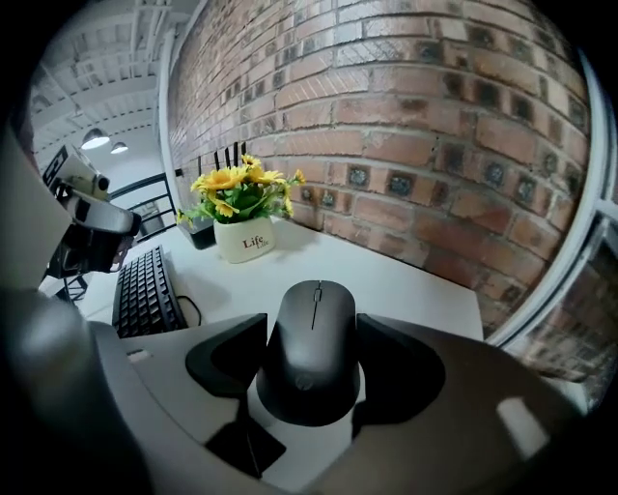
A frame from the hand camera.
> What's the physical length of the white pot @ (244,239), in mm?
113 mm.
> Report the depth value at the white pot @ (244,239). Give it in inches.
9.8 in.
